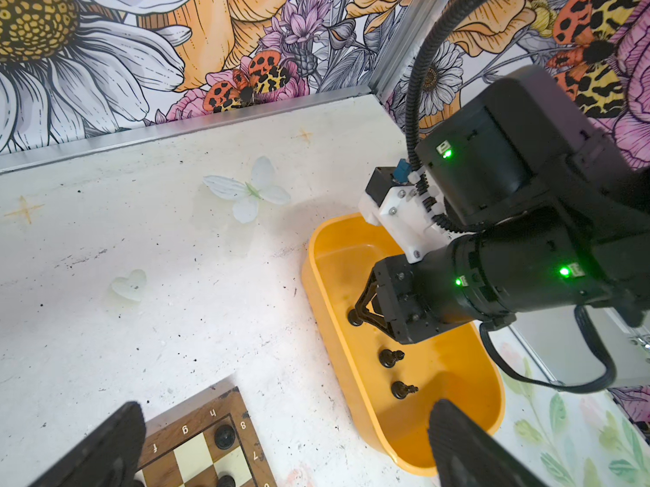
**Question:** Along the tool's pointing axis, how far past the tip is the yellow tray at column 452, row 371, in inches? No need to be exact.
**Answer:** 8

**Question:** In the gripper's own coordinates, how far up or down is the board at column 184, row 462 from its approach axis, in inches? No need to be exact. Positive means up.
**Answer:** -7

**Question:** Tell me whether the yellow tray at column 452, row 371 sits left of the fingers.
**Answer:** nope

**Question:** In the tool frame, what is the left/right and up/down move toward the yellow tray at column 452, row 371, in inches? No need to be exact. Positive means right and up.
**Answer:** [8, -8]

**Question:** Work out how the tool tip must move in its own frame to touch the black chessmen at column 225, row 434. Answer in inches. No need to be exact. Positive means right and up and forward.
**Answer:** [-2, -7, 4]

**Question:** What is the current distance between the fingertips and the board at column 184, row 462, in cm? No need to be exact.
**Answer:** 21

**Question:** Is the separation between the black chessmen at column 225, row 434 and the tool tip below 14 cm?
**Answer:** nope

